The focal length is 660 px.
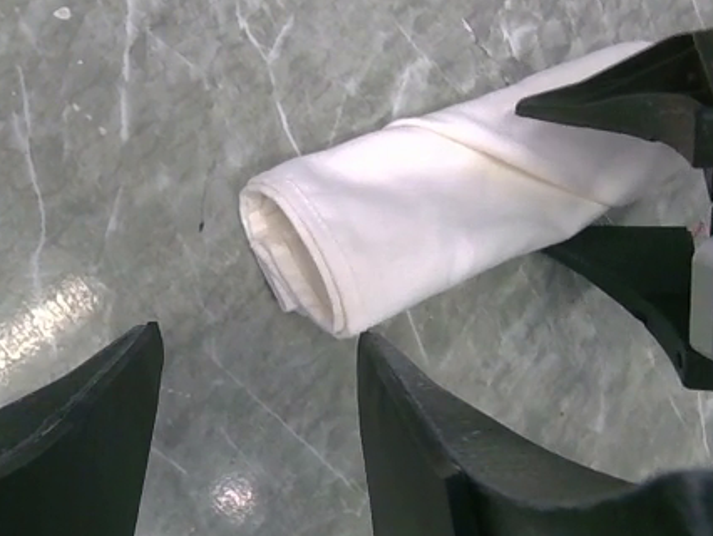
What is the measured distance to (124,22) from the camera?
1.000 ft

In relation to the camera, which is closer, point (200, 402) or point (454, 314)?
point (200, 402)

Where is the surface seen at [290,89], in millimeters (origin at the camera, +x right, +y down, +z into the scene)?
(-34, -91, 332)

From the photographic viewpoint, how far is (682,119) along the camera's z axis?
0.24 metres

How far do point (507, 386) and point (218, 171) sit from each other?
0.616ft

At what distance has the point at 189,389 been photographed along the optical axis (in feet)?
0.97

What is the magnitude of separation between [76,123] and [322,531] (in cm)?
22.5

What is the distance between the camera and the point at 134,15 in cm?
30.7

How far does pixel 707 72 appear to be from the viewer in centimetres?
26.1

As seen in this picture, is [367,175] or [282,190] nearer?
[282,190]

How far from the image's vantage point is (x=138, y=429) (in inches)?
4.89

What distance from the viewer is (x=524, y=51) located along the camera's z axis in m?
0.39

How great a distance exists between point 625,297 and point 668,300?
2.3 cm

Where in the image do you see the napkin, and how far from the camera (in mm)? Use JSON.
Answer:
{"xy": [420, 206], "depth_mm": 306}

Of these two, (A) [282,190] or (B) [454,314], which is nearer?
(A) [282,190]

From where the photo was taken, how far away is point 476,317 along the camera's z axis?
0.35 metres

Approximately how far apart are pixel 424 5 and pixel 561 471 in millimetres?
334

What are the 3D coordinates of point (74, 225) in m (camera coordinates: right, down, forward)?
(-0.128, -0.019, 0.286)
